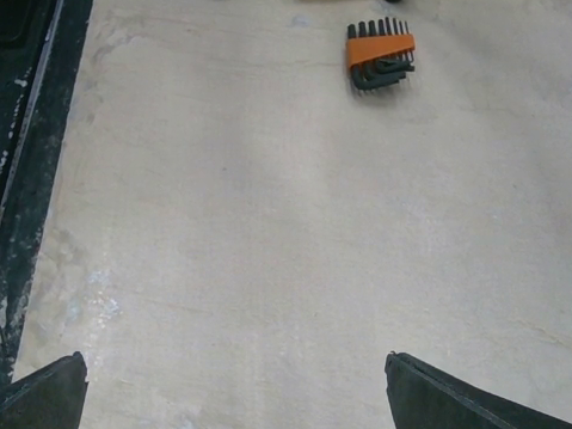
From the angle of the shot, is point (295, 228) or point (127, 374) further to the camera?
point (295, 228)

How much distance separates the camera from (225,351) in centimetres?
29.5

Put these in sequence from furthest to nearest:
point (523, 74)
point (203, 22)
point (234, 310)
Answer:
point (203, 22) → point (523, 74) → point (234, 310)

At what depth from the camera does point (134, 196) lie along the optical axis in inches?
13.80

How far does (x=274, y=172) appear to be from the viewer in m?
0.361

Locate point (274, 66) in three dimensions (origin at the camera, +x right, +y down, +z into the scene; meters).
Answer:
(-0.011, -0.116, 0.415)

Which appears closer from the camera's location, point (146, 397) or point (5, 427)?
point (5, 427)

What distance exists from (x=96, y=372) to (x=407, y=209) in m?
0.219

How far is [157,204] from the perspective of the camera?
0.347 m

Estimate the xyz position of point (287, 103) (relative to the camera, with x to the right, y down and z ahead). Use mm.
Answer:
(0, -83, 395)

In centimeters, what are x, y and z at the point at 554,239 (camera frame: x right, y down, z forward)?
(16.7, 1.6, 33.7)

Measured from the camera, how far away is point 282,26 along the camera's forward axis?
0.439m

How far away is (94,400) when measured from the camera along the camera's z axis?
0.914 ft

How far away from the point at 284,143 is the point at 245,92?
0.192ft

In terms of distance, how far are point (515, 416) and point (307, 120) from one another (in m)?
0.313

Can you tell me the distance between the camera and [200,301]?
1.019 feet

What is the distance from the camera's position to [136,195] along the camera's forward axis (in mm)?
351

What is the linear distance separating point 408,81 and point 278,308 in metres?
0.209

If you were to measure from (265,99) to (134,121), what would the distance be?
0.100m

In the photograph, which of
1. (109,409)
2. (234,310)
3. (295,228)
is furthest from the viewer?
(295,228)

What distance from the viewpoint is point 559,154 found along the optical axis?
372 mm

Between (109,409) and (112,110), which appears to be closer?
(109,409)

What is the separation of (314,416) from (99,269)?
0.160m
